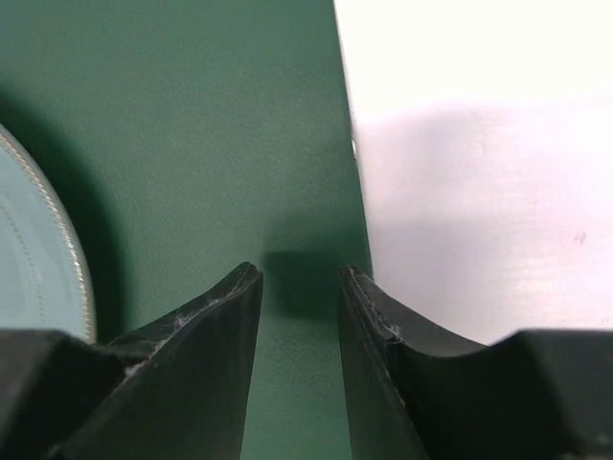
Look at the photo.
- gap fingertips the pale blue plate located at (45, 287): 0.120 m
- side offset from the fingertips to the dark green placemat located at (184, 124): 0.049 m left
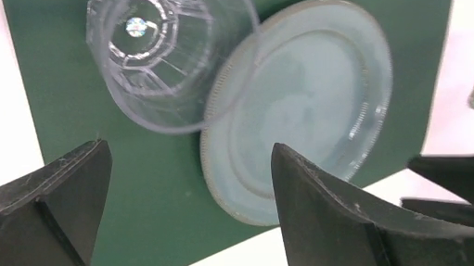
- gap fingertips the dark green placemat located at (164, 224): 0.197 m
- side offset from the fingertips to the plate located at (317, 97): 0.114 m right
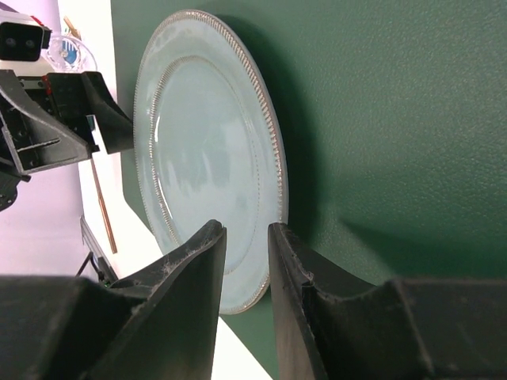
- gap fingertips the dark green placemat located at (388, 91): 0.085 m
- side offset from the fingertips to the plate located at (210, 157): 0.029 m left
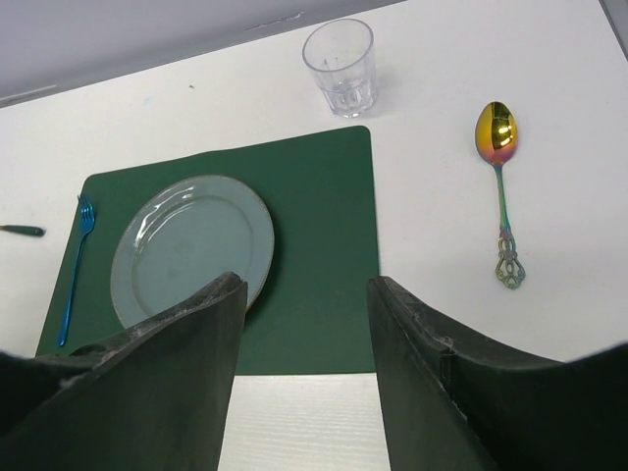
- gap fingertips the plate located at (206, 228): 0.363 m
